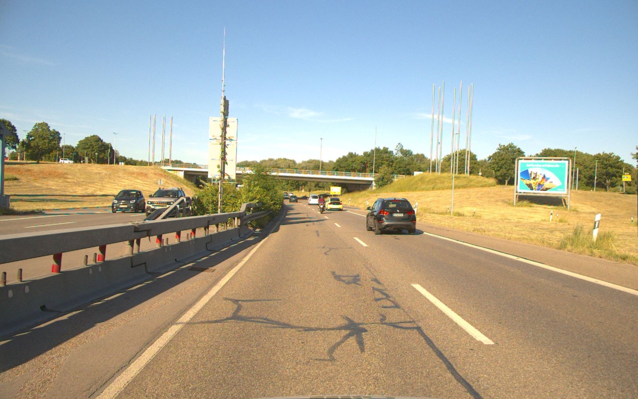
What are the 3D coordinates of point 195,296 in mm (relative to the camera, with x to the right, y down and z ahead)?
(-1978, 1476, 8269)

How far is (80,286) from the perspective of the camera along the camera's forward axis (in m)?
7.38

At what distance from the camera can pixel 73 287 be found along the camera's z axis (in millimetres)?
7134

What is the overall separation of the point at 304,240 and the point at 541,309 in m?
12.6

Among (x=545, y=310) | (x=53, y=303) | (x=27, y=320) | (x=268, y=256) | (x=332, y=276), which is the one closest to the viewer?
(x=27, y=320)

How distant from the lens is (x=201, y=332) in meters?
6.10

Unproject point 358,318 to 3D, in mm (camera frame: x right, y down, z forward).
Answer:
(427, 1463, 6731)

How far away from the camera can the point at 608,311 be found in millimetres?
7456

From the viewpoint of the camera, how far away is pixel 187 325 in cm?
637

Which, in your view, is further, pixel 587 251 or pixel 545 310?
pixel 587 251

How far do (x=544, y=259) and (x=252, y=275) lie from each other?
7590 mm

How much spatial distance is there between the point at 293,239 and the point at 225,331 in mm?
13155

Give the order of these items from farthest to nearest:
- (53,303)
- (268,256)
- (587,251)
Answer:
(587,251) → (268,256) → (53,303)

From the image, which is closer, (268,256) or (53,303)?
(53,303)

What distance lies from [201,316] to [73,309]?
5.14ft

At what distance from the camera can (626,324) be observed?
6.61 m

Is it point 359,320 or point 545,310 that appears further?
point 545,310

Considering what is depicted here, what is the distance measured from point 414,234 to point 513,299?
14.6m

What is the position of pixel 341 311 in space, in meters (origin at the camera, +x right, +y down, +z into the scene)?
(0.24, 1.50, 7.33)

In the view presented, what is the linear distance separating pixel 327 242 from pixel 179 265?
7.68m

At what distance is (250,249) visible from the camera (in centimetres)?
1567

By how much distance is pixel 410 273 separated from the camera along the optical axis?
35.8 feet

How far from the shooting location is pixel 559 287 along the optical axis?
367 inches
